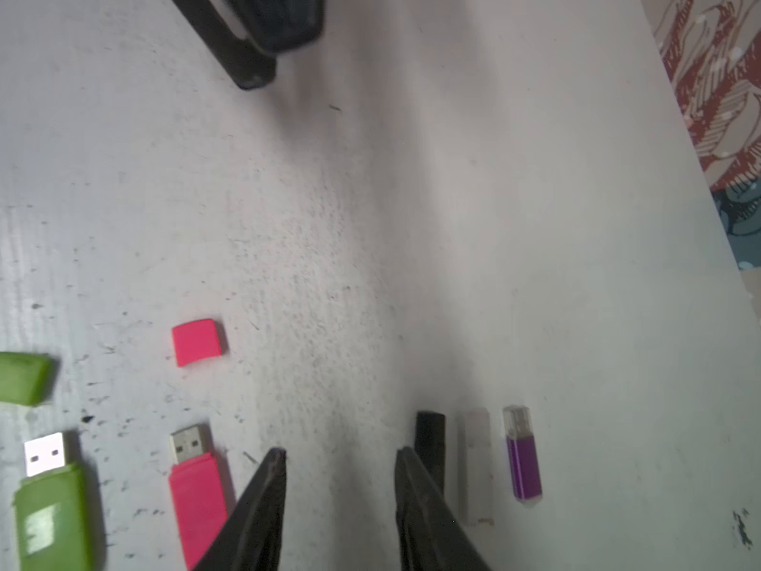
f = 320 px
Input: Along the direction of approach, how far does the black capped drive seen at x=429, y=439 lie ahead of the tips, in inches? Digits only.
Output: 2.2
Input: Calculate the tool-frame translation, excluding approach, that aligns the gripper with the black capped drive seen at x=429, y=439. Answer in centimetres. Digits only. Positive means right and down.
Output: (+4.7, +5.9)
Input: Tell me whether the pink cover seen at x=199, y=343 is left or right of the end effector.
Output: left
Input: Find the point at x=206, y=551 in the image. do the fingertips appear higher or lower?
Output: higher
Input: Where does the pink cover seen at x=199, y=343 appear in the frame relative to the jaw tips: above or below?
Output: above
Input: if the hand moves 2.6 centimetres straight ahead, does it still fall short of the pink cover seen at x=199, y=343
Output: yep
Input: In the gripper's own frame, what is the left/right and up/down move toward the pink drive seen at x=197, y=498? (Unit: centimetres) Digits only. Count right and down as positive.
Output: (-6.0, +4.5)
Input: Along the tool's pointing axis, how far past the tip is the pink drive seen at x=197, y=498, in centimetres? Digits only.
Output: 1.8
